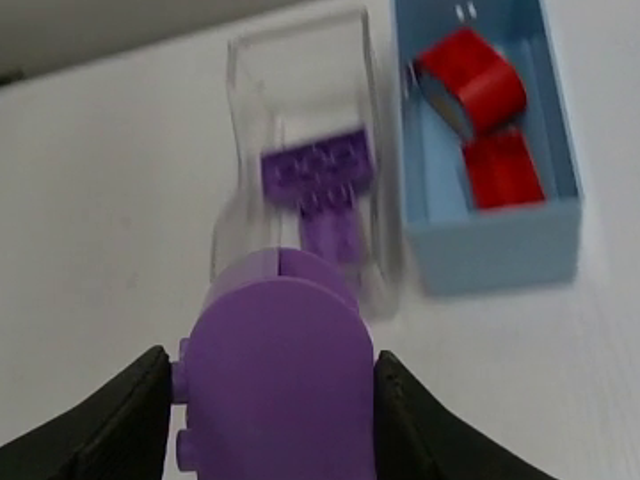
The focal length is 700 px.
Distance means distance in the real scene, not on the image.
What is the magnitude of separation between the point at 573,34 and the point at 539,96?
56mm

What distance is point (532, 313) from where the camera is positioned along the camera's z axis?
0.338 m

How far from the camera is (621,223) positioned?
1.143 ft

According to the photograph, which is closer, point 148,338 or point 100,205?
point 148,338

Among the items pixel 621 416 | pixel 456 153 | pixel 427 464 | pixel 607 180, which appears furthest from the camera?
pixel 456 153

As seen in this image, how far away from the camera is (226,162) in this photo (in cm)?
44.5

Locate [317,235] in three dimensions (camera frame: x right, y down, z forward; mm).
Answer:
(-2, -2, 369)

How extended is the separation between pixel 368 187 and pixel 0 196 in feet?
0.907

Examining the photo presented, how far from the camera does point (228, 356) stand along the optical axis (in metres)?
0.130

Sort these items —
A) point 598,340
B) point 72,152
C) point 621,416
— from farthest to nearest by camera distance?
point 72,152, point 598,340, point 621,416

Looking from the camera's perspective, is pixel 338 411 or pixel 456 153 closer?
pixel 338 411

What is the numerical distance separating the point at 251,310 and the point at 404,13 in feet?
1.020

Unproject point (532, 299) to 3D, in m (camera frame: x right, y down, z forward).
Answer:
(0.104, 0.029, 0.341)

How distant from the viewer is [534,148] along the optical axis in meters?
0.375

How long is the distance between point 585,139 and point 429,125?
8.5cm

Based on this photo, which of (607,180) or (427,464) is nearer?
(427,464)

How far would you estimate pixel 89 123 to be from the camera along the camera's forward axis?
505 millimetres

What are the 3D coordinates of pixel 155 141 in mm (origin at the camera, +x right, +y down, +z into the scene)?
(-111, -66, 475)

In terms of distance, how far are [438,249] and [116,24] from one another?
1.282ft

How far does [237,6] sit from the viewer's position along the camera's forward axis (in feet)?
1.853

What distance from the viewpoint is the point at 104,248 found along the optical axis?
44.0 centimetres

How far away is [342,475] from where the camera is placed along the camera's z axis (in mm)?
136

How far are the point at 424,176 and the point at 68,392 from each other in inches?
9.28
